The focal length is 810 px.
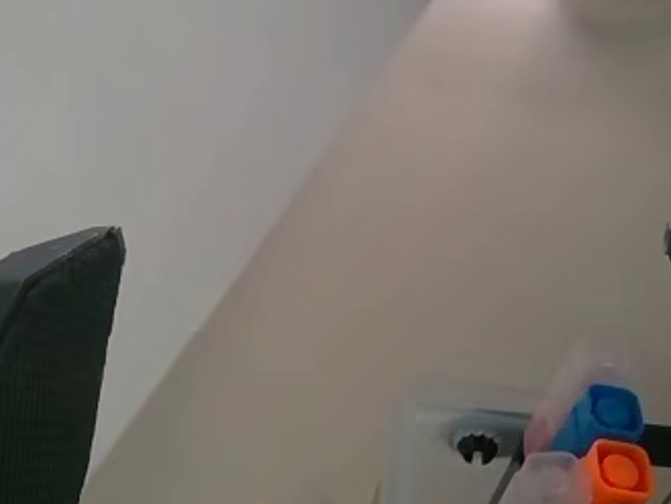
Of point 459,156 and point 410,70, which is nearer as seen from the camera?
point 459,156

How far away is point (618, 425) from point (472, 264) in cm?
18.8

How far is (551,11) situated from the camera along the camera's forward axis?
1.230 feet

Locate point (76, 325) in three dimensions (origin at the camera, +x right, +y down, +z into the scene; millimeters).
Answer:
(-27, 8, 84)

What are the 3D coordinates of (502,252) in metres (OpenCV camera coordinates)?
(0.062, 0.000, 0.303)

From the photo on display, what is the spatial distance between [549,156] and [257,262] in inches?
10.33

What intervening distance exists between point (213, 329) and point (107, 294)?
0.44 meters

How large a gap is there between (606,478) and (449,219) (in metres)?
0.23

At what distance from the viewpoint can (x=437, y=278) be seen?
1.086ft

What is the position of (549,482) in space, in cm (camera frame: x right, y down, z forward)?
(3.3, 3.5, 12.8)

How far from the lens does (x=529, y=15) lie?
394mm

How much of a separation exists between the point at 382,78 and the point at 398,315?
0.25 m

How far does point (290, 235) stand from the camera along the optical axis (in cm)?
51.1

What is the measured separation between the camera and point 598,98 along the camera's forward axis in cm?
30.3

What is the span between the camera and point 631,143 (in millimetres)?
274

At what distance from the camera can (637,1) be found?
318mm

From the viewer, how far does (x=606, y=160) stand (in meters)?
0.28

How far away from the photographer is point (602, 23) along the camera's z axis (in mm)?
331

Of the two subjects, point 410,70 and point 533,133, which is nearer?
point 533,133

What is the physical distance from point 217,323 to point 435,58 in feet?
0.72
